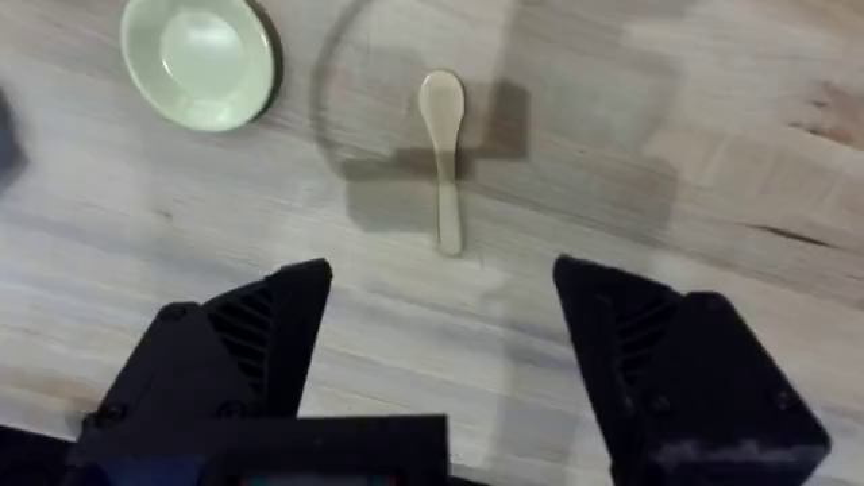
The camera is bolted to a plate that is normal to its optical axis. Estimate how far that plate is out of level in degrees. 27 degrees
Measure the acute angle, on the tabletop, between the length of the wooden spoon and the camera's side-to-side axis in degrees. 88 degrees
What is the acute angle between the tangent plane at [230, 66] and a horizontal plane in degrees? 2 degrees
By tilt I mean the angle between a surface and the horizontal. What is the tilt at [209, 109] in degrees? 23 degrees
